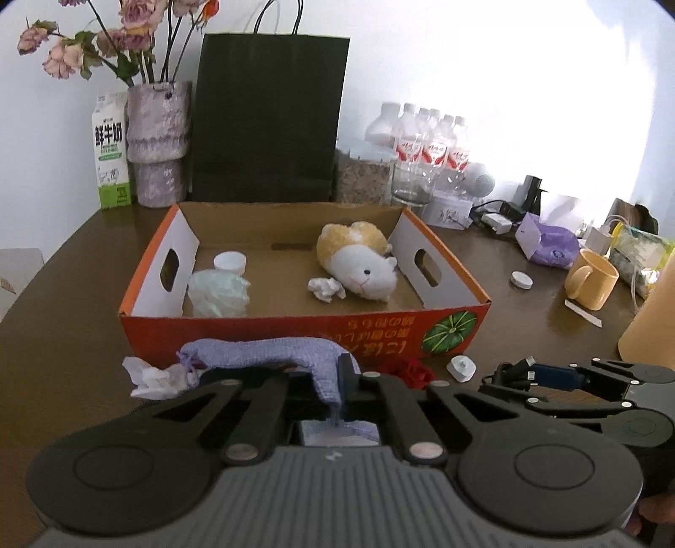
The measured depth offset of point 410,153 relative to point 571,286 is 6.6 inches.
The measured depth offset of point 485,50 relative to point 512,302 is 3.6 inches.
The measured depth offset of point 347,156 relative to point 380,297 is 6.9 inches.
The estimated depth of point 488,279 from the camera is 18.2 inches.
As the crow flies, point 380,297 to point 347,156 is 11.8 inches.
